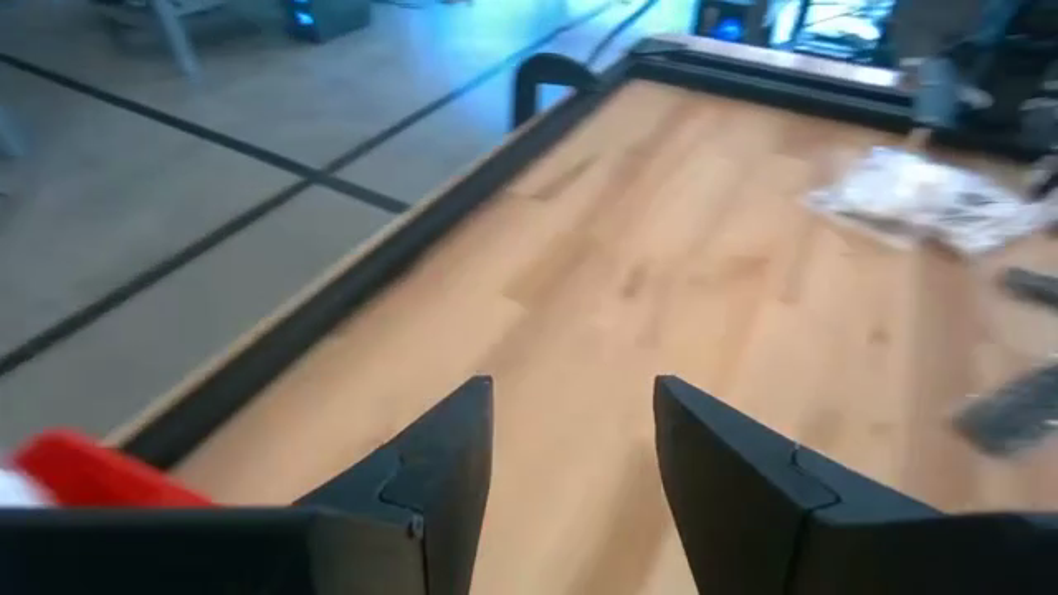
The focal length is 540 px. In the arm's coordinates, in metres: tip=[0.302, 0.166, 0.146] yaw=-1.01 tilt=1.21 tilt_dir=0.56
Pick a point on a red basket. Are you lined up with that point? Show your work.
Red basket: pixel (86, 473)
Where the gripper would land if lowered straight down: below the image
Error right in the image ≈ -0.191 m
Error up in the image ≈ 0.046 m
Image right, in the arm's axes = (cos(yaw), sin(yaw)) = (cos(-1.01), sin(-1.01)) = (0.532, -0.847)
Image up, in the arm's axes = (-sin(yaw), cos(yaw)) = (0.847, 0.532)
Move = error right · image right + error up · image up = -0.191 · (0.532, -0.847) + 0.046 · (0.847, 0.532) = (-0.063, 0.186) m
Target = tip + move = (0.302, 0.166) + (-0.063, 0.186) = (0.239, 0.352) m
Distance to move = √((-0.063)² + 0.186²) = 0.196 m
Lined up (within 0.02 m)? 0.196 ≥ 0.02, so no
